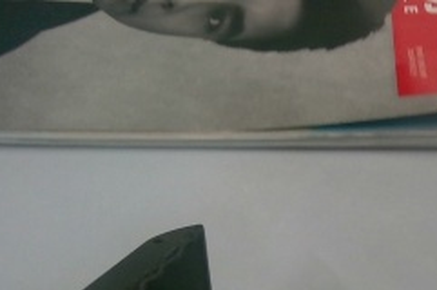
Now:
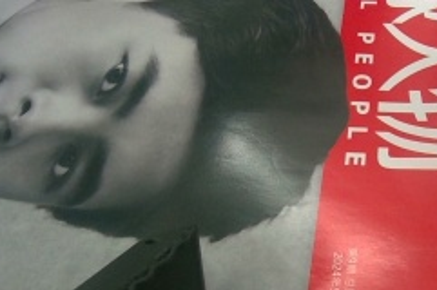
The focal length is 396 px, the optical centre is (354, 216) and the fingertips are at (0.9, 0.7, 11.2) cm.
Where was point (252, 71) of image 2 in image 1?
out of view
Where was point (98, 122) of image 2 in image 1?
out of view
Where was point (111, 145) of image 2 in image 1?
[246, 9]
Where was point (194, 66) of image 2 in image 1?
out of view
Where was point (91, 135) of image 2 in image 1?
[230, 4]
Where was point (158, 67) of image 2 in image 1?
out of view
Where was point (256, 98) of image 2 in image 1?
out of view
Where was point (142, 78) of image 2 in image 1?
out of view
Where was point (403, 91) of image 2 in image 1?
out of view
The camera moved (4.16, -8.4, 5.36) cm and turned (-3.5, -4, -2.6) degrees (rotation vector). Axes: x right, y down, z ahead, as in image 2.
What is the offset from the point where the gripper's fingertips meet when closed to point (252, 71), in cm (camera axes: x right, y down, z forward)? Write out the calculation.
In image 1: out of view, so can't triangulate
Depth ≈ 12.9 cm
Right of the camera = (x − centre x) × depth ÷ focal length = (252 − 354) × 12.9 ÷ 396 = -3.3 cm
Down from the camera = (y − centre y) × depth ÷ focal length = (71 − 216) × 12.9 ÷ 396 = -4.7 cm
From the fingertips = (right, down, depth) − fingertips = (-3.3, -4.7, 12.9) − (0.9, 0.7, 11.2) = (-4.2, -5.4, 1.7) cm
If I closed now, would that point be between the fingertips? no
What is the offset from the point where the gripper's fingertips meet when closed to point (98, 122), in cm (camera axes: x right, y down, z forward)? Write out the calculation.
In image 1: out of view, so can't triangulate
Depth ≈ 12.2 cm
Right of the camera ≈ -8.0 cm
Down from the camera ≈ -3.0 cm
From the fingertips = (right, down, depth) − fingertips = (-8.0, -3.0, 12.2) − (0.9, 0.7, 11.2) = (-8.9, -3.7, 1.0) cm
If I closed now, would that point be between the fingertips? no
